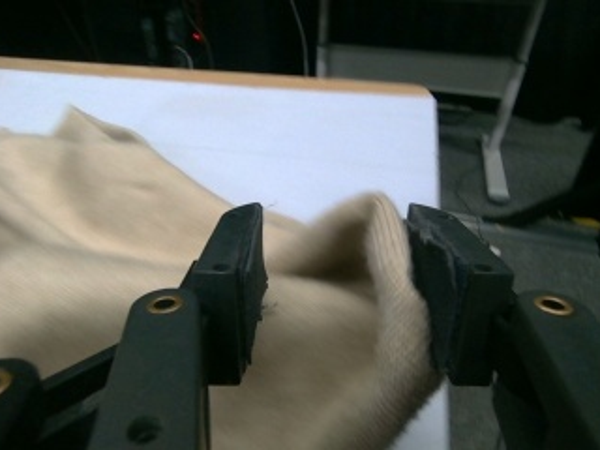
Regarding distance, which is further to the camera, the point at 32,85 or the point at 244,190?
the point at 32,85

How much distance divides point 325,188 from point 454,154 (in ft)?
5.036

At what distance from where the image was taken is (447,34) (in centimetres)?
155.2

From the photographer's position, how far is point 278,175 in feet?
1.075

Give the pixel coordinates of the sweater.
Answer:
(345, 272)

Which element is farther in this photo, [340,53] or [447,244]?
[340,53]

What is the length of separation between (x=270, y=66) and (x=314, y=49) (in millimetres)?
190

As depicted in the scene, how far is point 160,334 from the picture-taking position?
0.203 feet

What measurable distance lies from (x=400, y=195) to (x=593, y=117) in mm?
2107

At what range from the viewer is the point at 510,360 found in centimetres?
6.8

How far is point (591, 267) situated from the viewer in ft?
3.845

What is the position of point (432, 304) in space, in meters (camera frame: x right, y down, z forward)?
(0.029, 0.017, 0.088)

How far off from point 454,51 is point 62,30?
146.8cm

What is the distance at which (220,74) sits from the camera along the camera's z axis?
1.804 ft

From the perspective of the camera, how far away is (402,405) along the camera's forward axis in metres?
0.088

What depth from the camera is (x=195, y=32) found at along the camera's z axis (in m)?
1.996

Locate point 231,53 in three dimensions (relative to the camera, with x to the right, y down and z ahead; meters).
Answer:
(-0.318, -0.799, 1.893)

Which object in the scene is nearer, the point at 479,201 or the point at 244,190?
the point at 244,190
